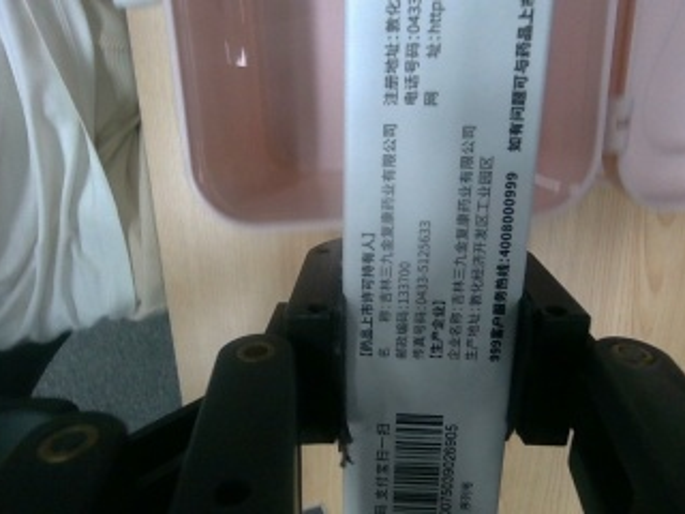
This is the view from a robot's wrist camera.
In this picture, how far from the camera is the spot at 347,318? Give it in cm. About 7.9 cm.
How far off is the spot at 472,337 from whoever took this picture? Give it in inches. 3.1 in from the camera.
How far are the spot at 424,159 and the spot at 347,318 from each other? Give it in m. 0.029 m
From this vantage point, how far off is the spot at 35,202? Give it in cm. It's roughly 32.1 cm from the lens.
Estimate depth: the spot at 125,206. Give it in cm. Estimated at 34.6 cm.
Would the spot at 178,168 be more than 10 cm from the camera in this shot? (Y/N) Y
